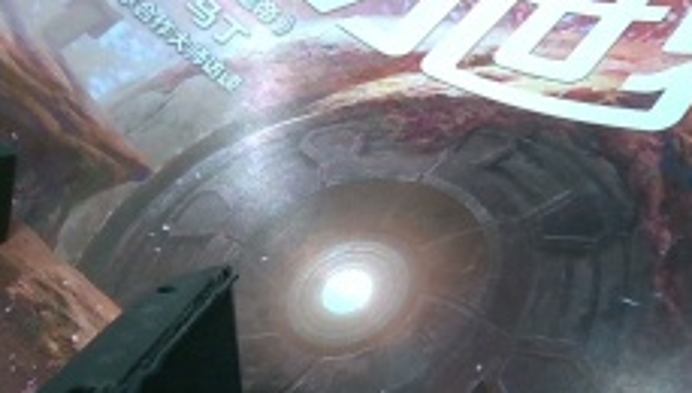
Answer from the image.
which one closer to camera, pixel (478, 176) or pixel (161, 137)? Pixel (478, 176).
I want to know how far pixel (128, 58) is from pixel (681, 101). 116 millimeters.
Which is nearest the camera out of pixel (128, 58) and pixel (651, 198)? Pixel (651, 198).
